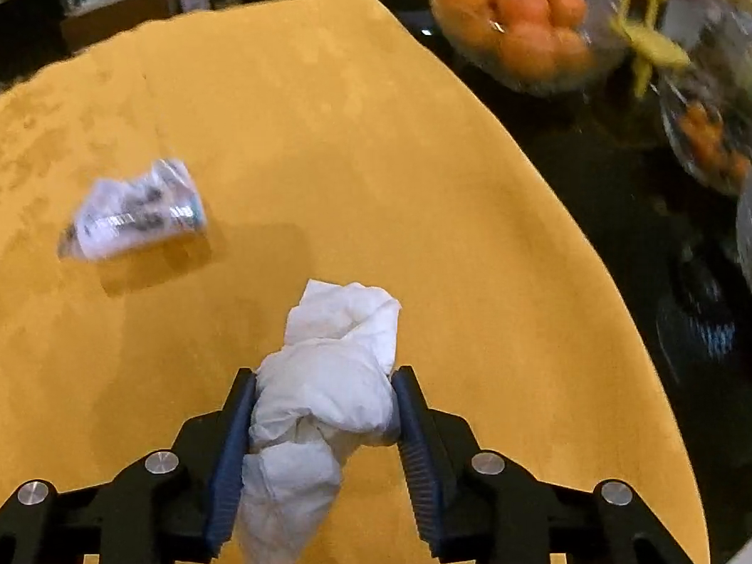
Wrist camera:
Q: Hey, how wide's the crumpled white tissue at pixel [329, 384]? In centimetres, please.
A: I'd put it at 3 centimetres.
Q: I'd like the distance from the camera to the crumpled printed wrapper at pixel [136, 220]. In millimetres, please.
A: It's 212 millimetres away.
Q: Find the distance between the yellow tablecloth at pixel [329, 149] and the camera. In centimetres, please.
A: About 27 centimetres from the camera.
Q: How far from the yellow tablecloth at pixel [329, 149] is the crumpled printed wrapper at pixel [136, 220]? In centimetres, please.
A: Somewhere around 13 centimetres.
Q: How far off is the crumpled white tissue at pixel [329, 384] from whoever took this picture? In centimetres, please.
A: It's 10 centimetres away.
